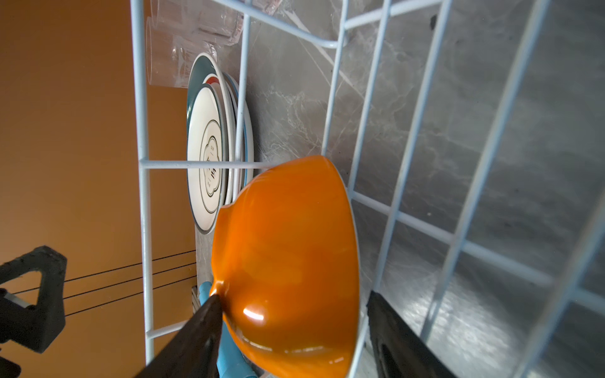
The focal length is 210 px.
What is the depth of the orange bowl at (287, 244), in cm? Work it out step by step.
Actual span ≈ 6.5 cm
Edge pixels: (211, 266), (359, 266)
Span in pixels = 359 - 211 = 148 px
Depth = focal length * actual span / span in pixels = 210 * 6.5 / 148 = 9.2 cm
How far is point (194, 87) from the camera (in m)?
0.308
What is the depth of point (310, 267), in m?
0.081
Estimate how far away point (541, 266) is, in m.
0.078
